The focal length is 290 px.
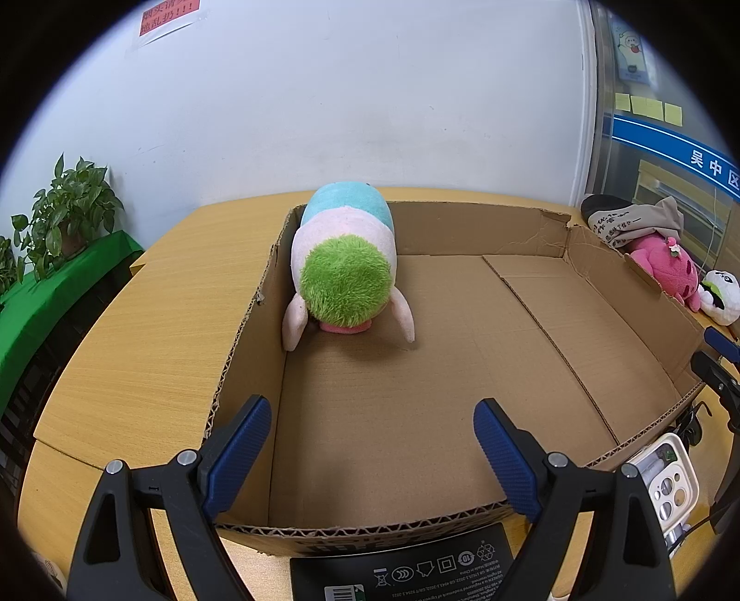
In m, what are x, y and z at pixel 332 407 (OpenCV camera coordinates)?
(-0.028, 0.062, 0.194)

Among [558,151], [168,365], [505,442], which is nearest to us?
[505,442]

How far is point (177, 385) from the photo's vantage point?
19.9 cm

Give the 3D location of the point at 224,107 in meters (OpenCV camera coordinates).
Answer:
(-0.406, -0.589, 0.543)

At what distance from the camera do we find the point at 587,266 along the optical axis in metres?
0.34

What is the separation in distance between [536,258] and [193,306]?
494 mm

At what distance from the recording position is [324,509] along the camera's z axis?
0.444 feet

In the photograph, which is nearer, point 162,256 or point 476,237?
point 476,237

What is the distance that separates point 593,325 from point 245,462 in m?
0.36

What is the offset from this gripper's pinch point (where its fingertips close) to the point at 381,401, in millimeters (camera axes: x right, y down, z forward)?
(8, 23, 68)

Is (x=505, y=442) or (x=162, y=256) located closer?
(x=505, y=442)

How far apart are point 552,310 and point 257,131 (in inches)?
31.48

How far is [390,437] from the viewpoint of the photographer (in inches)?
6.91

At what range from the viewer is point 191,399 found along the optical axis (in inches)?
7.46

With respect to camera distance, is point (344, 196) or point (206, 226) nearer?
point (344, 196)

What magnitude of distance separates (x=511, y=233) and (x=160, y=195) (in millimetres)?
965

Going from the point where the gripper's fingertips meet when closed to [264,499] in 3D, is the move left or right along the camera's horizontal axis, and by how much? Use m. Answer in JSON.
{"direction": "left", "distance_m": 0.059}

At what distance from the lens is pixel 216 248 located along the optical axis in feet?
1.40

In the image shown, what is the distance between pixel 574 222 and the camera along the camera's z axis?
0.65 meters

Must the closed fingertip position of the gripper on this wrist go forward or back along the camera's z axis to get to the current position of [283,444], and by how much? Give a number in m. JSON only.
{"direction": "forward", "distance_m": 0.038}

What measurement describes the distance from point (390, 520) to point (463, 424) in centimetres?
8.4

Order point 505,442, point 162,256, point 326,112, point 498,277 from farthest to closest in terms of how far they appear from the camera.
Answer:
1. point 326,112
2. point 162,256
3. point 498,277
4. point 505,442

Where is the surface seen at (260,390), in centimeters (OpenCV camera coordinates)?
(-6.5, 4.2, 15.6)

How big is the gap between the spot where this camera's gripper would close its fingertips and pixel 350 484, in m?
0.07

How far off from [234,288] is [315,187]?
547 millimetres

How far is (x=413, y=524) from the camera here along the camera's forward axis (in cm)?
7.3

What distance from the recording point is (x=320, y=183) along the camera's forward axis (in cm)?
73.9
